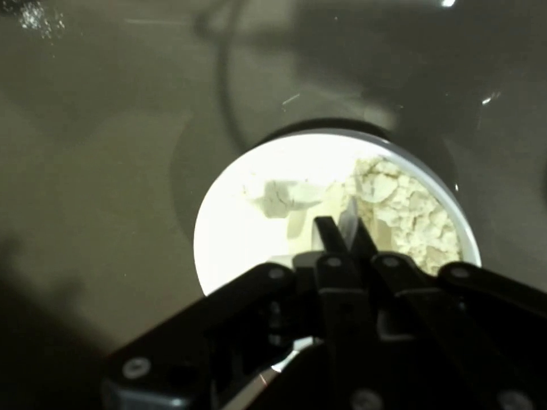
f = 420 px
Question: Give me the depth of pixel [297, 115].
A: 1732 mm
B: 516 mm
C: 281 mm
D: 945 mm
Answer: C

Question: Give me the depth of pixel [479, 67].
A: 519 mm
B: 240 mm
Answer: B

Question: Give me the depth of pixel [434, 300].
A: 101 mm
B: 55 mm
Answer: A

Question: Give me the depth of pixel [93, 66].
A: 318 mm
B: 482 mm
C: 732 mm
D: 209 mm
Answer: A

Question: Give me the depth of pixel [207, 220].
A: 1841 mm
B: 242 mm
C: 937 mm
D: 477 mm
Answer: B

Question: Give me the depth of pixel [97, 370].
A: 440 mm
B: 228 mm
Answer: A

